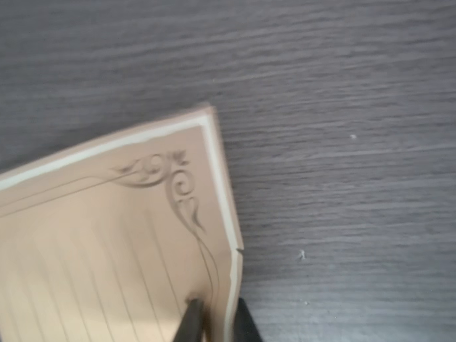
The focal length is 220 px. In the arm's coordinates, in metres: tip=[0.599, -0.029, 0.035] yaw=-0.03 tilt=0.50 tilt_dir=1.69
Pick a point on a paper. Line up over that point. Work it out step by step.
Paper: at (106, 231)
Going straight down, the gripper lands at: (213, 311)
Offset right in the image ≈ -0.046 m
Offset up in the image ≈ 0.033 m
Image right, in the arm's axes = (cos(yaw), sin(yaw)) = (cos(-0.03), sin(-0.03)) = (1.000, -0.030)
Image up, in the arm's axes = (-sin(yaw), cos(yaw)) = (0.030, 1.000)
Move = offset right × image right + offset up × image up = -0.046 × (1.000, -0.030) + 0.033 × (0.030, 1.000) = (-0.045, 0.034) m
Goal = tip + move = (0.599, -0.029) + (-0.045, 0.034) = (0.554, 0.005) m
Length of the move = √((-0.045)² + 0.034²) = 0.056 m
Lined up to begin with (within 0.02 m)? 0.056 ≥ 0.02, so no
